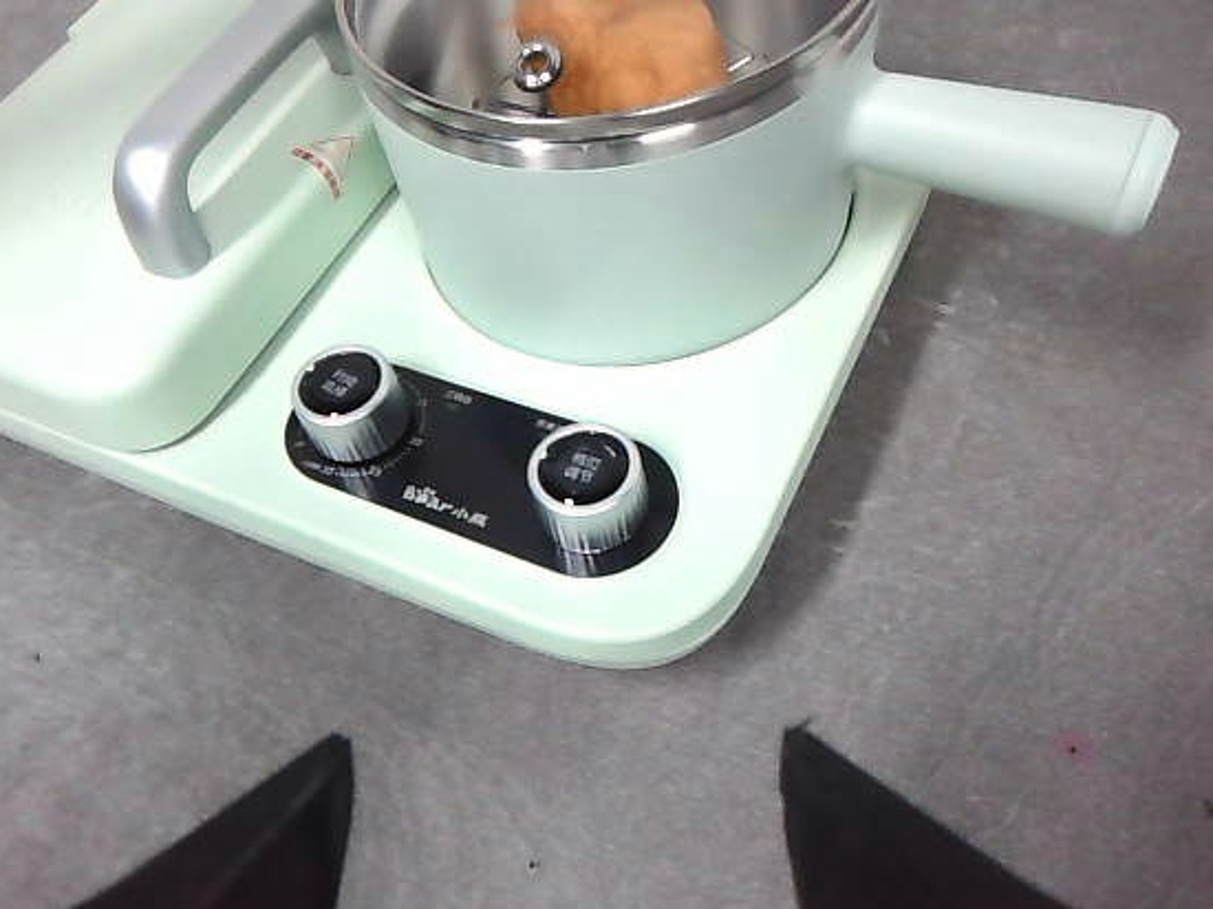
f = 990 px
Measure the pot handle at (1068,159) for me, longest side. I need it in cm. 8.1 centimetres
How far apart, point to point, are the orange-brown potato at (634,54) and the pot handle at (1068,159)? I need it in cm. 12.0 centimetres
